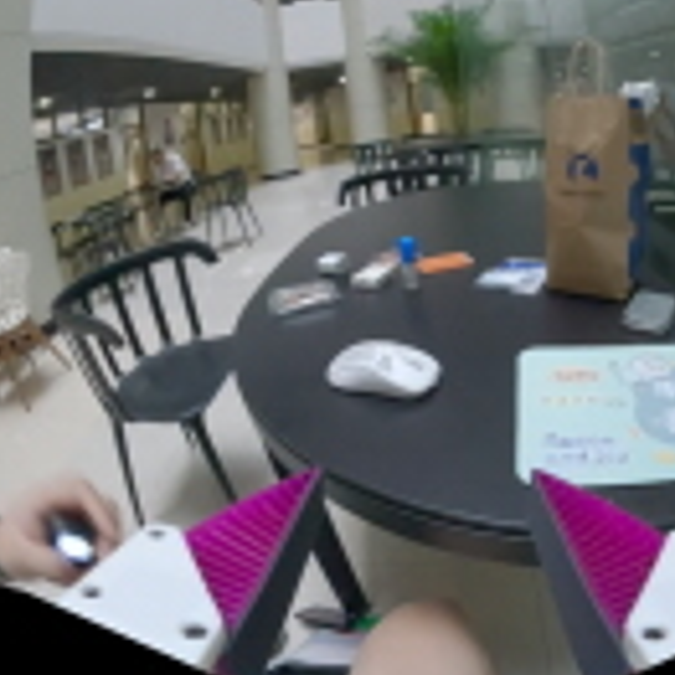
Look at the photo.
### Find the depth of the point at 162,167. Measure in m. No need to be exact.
5.42

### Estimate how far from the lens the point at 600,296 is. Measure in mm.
548

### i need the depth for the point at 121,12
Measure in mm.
3513

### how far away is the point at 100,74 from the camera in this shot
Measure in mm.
4173

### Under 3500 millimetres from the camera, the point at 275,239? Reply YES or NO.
NO

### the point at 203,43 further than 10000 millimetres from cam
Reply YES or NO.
NO

